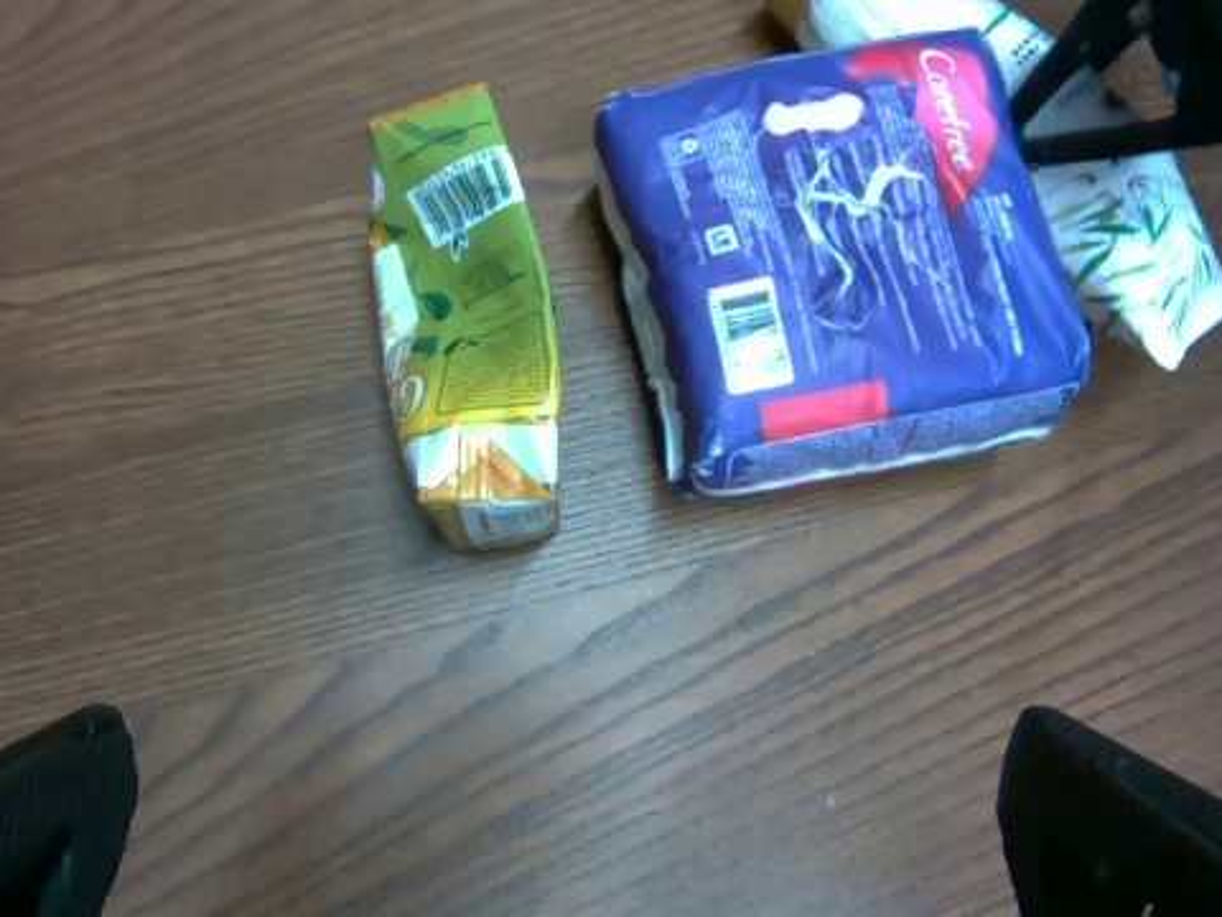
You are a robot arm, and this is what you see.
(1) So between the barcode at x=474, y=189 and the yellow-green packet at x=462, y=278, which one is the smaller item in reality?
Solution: the barcode
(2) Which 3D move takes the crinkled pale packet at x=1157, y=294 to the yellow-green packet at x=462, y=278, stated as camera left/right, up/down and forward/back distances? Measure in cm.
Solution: 22.3 cm to the left / 0.1 cm up / 1.5 cm back
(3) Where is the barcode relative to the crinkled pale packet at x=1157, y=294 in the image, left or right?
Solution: left
